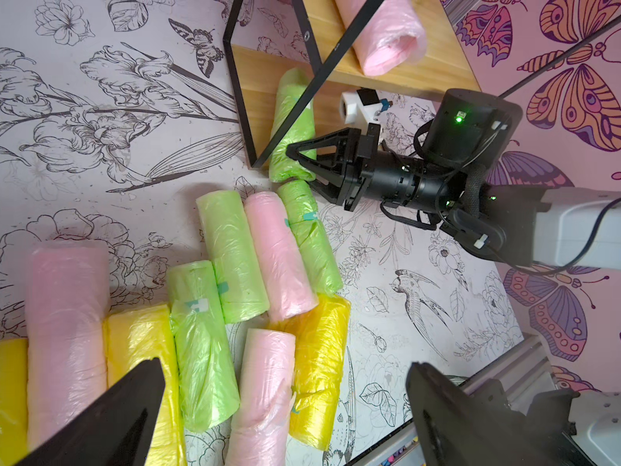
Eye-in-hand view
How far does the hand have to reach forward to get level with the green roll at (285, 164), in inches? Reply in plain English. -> To be level with the green roll at (285, 164), the gripper must still advance 11 inches.
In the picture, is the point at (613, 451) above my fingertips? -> No.
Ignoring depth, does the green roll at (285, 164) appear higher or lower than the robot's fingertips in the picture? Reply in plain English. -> In the picture, the green roll at (285, 164) appears higher than the robot's fingertips.
